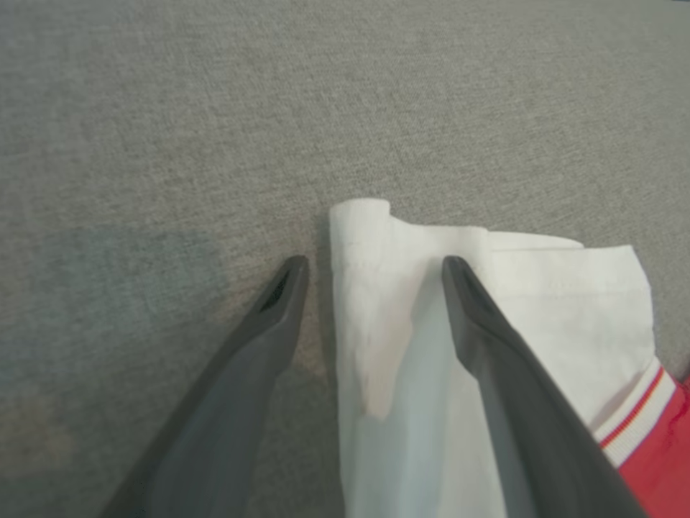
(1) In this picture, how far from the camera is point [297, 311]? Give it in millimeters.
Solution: Roughly 88 mm.
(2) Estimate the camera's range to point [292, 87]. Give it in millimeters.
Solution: Roughly 114 mm from the viewpoint.
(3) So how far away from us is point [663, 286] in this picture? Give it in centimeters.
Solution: 16.1 cm or so.
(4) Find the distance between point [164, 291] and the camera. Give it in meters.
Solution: I'd estimate 0.090 m.
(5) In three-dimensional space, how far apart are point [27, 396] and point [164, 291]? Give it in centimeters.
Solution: Around 3.5 cm.
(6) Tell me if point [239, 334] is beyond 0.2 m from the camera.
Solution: No.
